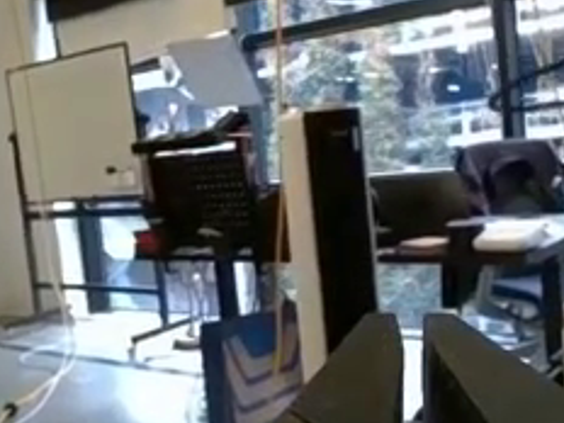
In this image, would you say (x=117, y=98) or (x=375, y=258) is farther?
(x=117, y=98)

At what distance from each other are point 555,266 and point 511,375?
2.350m

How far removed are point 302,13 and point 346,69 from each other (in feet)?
1.277

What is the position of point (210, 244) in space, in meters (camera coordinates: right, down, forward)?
(-0.242, 0.113, 2.711)

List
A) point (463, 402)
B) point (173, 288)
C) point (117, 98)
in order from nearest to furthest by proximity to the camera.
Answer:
point (463, 402), point (117, 98), point (173, 288)

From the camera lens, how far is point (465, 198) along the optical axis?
2.686 metres

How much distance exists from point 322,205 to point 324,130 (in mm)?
141

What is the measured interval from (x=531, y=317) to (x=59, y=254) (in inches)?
132.55

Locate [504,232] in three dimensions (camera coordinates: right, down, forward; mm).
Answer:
(690, 64, 2413)

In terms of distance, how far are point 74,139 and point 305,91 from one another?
1.204m

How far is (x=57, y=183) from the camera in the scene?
3.831 m

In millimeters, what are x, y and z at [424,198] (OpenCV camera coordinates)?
(492, -46, 2698)

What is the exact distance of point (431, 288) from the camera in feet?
10.226

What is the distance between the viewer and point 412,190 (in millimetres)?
2712

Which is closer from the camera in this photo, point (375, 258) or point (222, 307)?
point (375, 258)

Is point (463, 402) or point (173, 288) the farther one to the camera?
point (173, 288)

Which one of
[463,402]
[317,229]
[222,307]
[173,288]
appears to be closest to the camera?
[463,402]

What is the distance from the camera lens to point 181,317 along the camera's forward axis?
4.485 meters

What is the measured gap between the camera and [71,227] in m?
4.966

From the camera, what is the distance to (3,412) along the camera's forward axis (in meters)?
3.642

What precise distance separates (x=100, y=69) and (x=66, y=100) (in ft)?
0.881

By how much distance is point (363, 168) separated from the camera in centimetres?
152.8

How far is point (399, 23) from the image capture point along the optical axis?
378.8 centimetres
